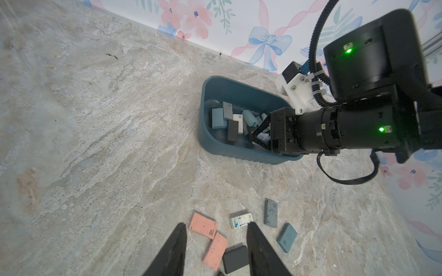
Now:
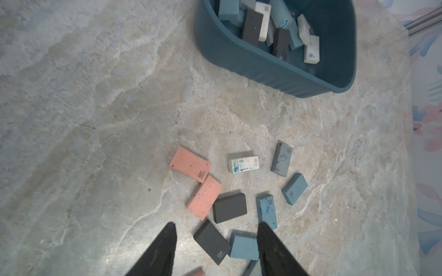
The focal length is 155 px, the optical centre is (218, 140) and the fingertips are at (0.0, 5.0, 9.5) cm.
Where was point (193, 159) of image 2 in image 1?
[205, 221]
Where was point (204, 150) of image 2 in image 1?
[212, 213]
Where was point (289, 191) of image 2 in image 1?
[282, 240]
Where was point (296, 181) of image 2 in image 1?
[286, 230]
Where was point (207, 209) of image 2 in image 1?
[218, 261]
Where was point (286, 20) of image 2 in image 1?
[254, 122]
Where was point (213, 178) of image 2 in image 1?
[220, 234]
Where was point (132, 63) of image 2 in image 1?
[164, 162]
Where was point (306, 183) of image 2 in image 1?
[295, 231]
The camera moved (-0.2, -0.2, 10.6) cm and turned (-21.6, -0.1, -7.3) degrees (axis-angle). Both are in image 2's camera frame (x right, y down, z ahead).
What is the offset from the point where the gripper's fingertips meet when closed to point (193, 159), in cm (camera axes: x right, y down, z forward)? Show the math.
Match in image 1: (205, 221)
Lens distortion: small
Corrected for the turn = (205, 221) rotated by (21.6, 0.1, 7.3) degrees = (201, 154)
Shift in x = 201 − 193 = 8 px, too small to triangulate
Estimated depth ≈ 18.0 cm
Right of the camera = (x − centre x) × depth ÷ focal length = (193 − 218) × 18.0 ÷ 155 = -2.9 cm
Down from the camera = (y − centre y) × depth ÷ focal length = (159 − 140) × 18.0 ÷ 155 = 2.2 cm
Offset = (right, down, depth) − fingertips = (-2.9, 2.2, 18.0) − (0.0, 5.0, 9.5) = (-2.9, -2.8, 8.5) cm
Between the fingers? no
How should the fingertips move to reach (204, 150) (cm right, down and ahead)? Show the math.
Match in image 1: (212, 213)
Lens distortion: small
Corrected for the turn = (212, 213) rotated by (21.6, 0.1, 7.3) degrees = (208, 149)
Shift in x = 208 − 204 = 4 px, too small to triangulate
Estimated depth ≈ 19.6 cm
Right of the camera = (x − centre x) × depth ÷ focal length = (204 − 218) × 19.6 ÷ 155 = -1.8 cm
Down from the camera = (y − centre y) × depth ÷ focal length = (150 − 140) × 19.6 ÷ 155 = 1.3 cm
Offset = (right, down, depth) − fingertips = (-1.8, 1.3, 19.6) − (0.0, 5.0, 9.5) = (-1.8, -3.7, 10.1) cm
Between the fingers? no
